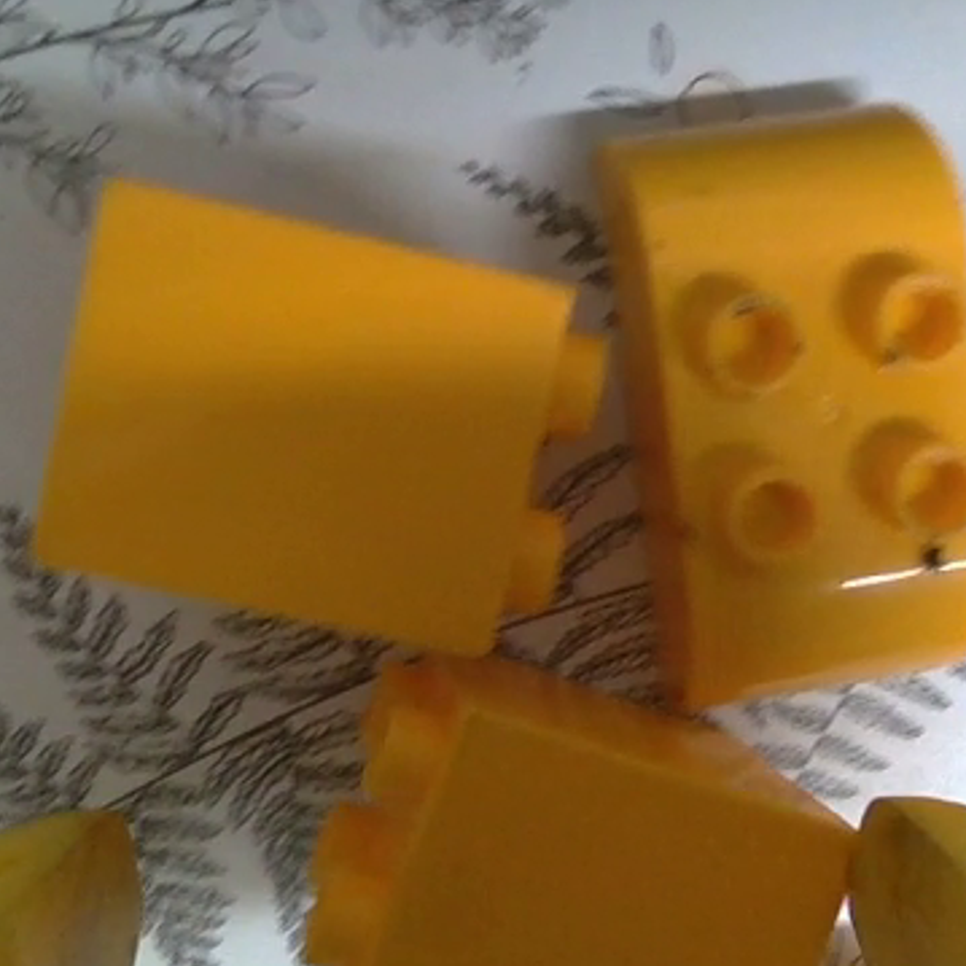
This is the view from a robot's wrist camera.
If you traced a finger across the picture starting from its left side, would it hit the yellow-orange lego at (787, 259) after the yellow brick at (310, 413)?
yes
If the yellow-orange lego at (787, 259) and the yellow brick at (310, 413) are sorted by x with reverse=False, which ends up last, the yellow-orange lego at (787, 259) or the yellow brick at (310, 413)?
the yellow-orange lego
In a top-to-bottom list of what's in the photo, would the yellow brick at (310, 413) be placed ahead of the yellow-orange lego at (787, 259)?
no
